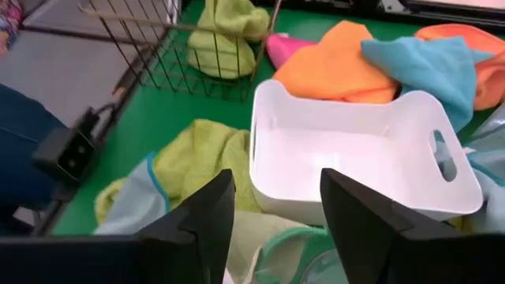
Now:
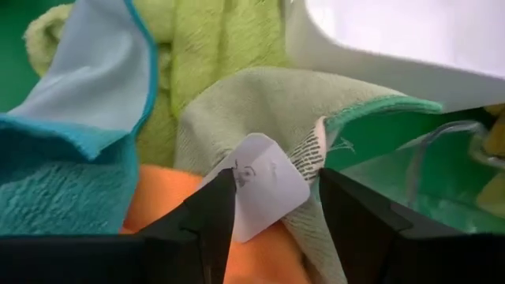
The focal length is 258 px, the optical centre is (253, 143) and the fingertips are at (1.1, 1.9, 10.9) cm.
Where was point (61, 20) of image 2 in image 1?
[117, 190]
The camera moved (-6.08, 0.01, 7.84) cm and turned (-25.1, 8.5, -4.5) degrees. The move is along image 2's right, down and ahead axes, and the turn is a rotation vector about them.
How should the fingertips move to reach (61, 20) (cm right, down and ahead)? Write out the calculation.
In image 1: (117, 190)
Lens distortion: small
Corrected for the turn = (117, 190) rotated by (25.1, -8.5, 4.5) degrees = (59, 60)
Shift in y = 60 − 20 = 40 px
Pixels from centre = 60 − 143 = -83 px
Depth = (focal length × move down − pixels from centre × move ahead) / shift = (258 × 0.01 − (-83) × 7.84) / 40 = (2.58 − (-650.72)) / 40 = 653.3 / 40 = 16.3 cm
Right of the camera ≈ -12.3 cm
Down from the camera ≈ -7.9 cm
Offset = (right, down, depth) − fingertips = (-12.3, -7.9, 16.3) − (1.1, 1.9, 10.9) = (-13.4, -9.8, 5.4) cm
Between the fingers? no
